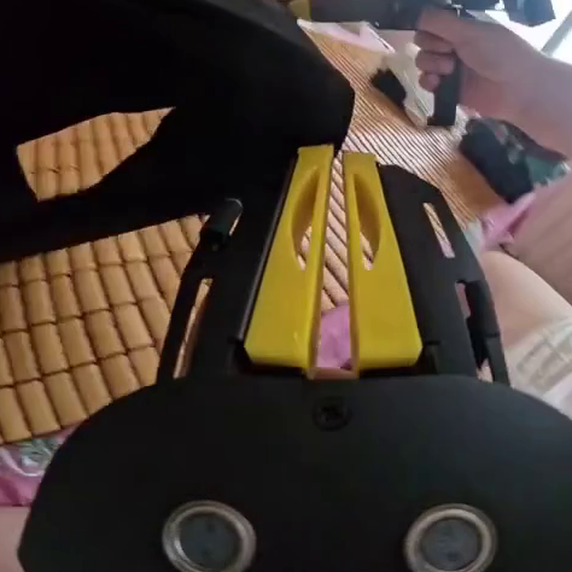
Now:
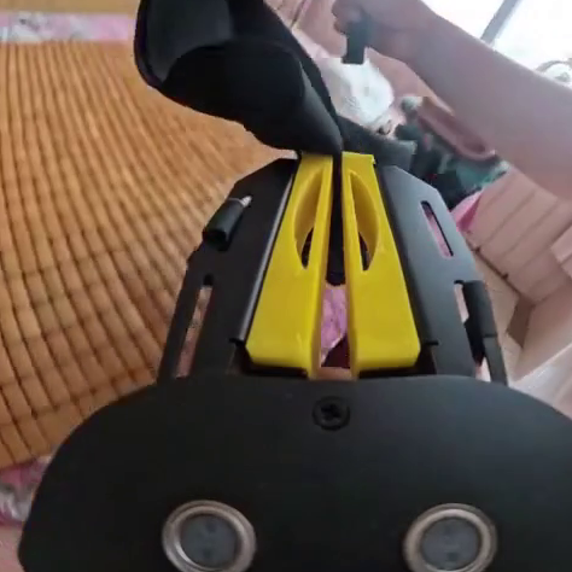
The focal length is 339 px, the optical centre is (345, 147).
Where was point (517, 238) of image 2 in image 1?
[559, 248]
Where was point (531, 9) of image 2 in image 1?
out of view
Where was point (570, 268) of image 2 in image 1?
out of view
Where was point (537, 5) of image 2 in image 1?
out of view
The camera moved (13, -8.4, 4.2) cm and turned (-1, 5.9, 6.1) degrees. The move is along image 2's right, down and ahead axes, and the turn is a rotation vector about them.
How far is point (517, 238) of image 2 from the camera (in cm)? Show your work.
Match in image 1: (559, 248)
Lens distortion: too large to triangulate
Depth by eye ~ 193.0 cm
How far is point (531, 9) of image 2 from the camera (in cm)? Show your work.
Match in image 1: out of view, so can't triangulate
Depth by eye ~ 183.6 cm
